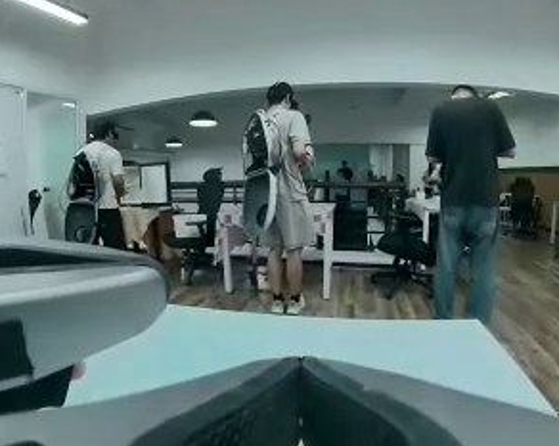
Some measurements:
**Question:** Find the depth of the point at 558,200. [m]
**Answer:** The point at 558,200 sits about 3.616 metres away.

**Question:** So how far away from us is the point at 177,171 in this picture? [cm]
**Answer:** Its depth is about 563.3 centimetres.

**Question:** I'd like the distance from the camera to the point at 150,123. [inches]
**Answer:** Around 215.1 inches.

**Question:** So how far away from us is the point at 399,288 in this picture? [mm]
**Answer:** 2463 millimetres.

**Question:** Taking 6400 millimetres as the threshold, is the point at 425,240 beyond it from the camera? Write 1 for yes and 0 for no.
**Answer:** 0

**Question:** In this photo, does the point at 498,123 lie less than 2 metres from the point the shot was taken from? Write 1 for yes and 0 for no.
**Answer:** 1

